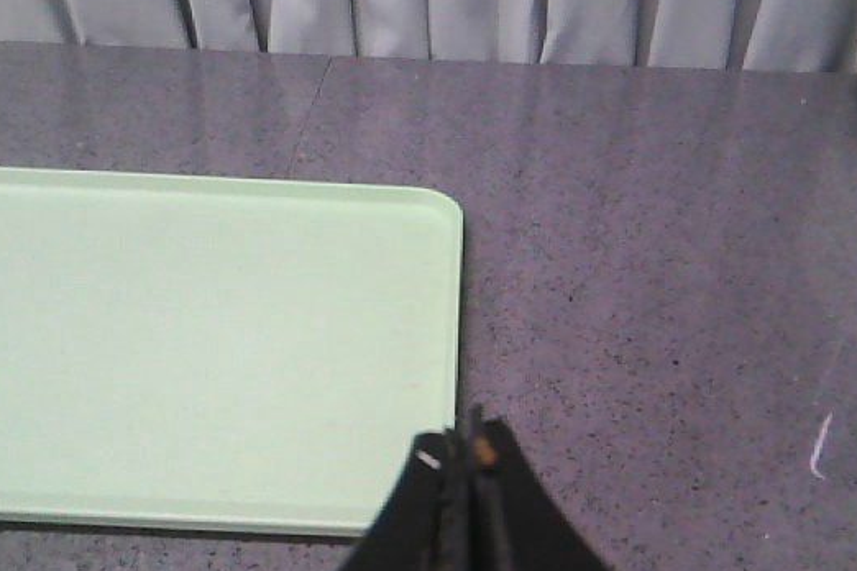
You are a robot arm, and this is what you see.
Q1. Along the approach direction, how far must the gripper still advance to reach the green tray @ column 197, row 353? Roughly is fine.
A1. 11 inches

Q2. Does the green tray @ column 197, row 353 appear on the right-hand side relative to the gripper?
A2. nope

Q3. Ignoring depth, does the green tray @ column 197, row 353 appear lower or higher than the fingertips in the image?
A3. higher

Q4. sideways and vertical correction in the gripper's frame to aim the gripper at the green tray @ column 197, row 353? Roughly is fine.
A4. left 5 inches, down 4 inches

